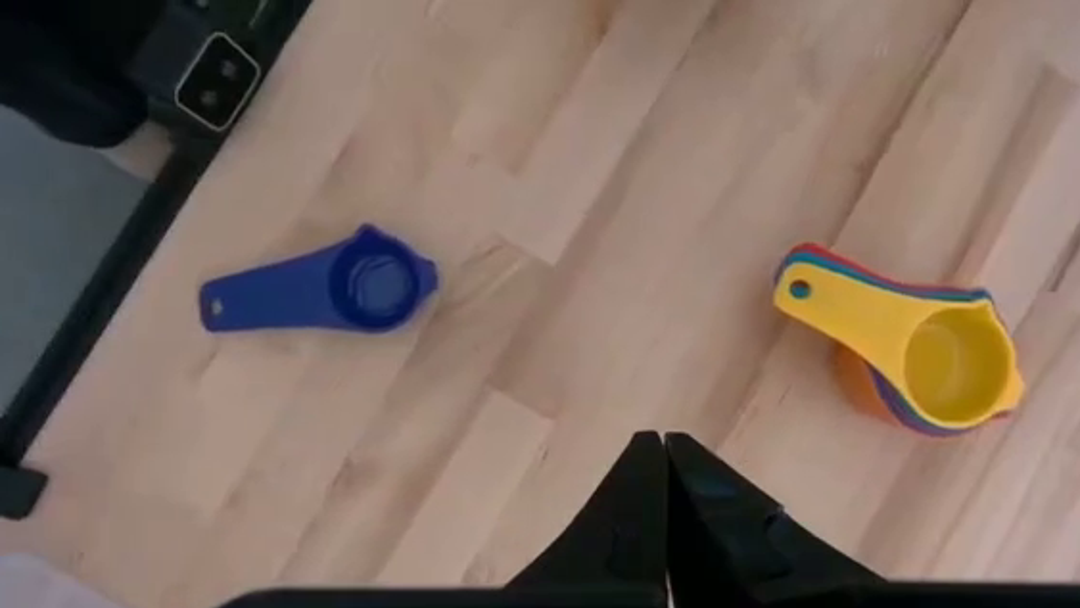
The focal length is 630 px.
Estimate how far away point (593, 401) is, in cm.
37.1
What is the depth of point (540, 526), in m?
0.369
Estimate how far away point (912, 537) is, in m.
0.394
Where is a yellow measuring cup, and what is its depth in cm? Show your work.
Position in the image: (925, 334)
Edges: (797, 319), (1021, 380)
Size in pixels = √((1021 - 797)² + (380 - 319)²) = 232 px
True size ≈ 12.4 cm
Depth = focal length × true size / size in pixels = 630 × 12.4 / 232 = 33.7 cm
